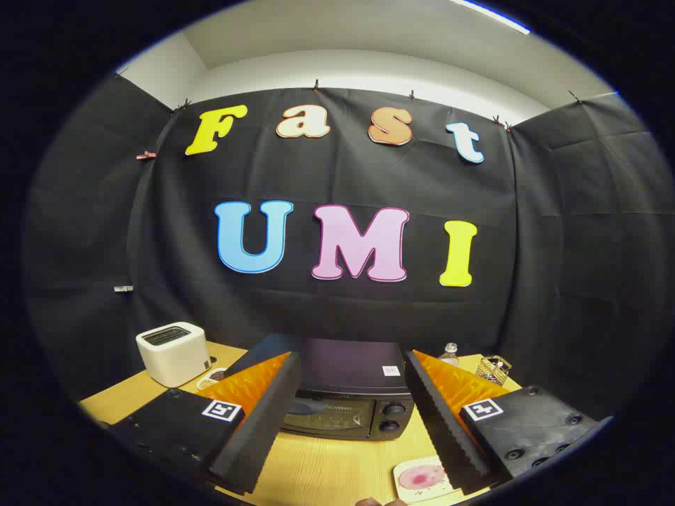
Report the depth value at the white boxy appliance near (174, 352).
about 42.8 cm
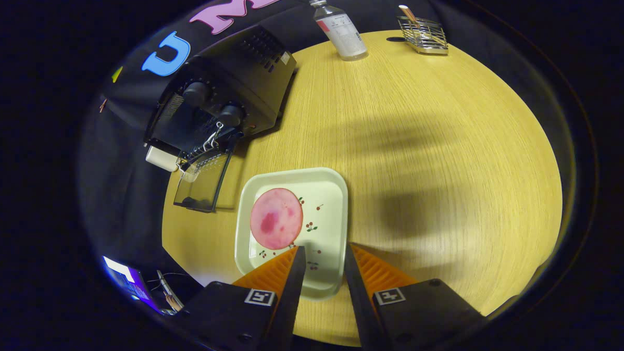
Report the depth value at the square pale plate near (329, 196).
about 18.0 cm
